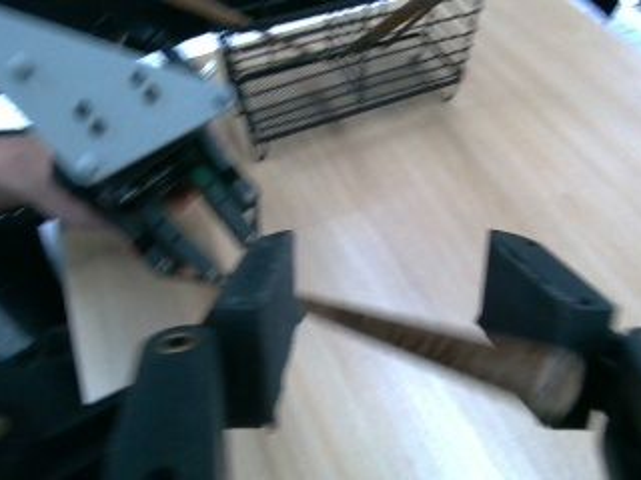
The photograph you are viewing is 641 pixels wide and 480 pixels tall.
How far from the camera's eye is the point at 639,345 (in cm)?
6.5

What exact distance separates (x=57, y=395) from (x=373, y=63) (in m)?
0.405

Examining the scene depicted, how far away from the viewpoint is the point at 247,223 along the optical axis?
23.0cm

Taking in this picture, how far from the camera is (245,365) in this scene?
0.245ft

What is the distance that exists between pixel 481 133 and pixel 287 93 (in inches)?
7.45

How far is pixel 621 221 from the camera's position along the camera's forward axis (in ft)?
1.084

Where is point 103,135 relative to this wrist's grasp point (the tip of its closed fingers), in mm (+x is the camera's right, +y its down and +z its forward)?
(-95, -46, 50)

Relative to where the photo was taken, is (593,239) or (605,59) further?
(605,59)

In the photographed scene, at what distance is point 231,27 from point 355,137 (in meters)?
0.151

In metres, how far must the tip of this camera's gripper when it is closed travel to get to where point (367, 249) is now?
0.221

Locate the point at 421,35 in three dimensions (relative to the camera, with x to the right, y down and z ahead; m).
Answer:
(0.107, -0.216, 0.450)

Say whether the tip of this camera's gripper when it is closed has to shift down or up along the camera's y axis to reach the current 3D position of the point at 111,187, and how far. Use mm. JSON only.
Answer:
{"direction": "up", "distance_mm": 32}

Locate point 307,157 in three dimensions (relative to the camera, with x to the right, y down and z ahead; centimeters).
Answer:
(-1.1, -7.3, 38.6)

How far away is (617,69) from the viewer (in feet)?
1.412

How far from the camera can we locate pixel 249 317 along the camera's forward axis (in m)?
0.073

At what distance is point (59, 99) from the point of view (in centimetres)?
15.5

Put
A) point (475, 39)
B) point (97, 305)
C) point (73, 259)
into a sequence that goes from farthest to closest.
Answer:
point (475, 39)
point (73, 259)
point (97, 305)

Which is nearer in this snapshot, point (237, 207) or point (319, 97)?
point (237, 207)

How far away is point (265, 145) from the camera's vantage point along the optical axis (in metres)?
0.394

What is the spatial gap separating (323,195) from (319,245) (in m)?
0.049

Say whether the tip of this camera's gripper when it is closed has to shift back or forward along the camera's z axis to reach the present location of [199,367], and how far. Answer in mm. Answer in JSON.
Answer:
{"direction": "back", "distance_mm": 46}

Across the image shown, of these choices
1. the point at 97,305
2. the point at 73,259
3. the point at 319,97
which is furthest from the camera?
the point at 319,97

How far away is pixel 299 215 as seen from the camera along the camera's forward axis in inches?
13.88

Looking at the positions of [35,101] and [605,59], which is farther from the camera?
[605,59]

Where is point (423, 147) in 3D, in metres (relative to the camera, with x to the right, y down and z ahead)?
(0.093, -0.084, 0.385)

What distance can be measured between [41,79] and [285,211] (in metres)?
0.216
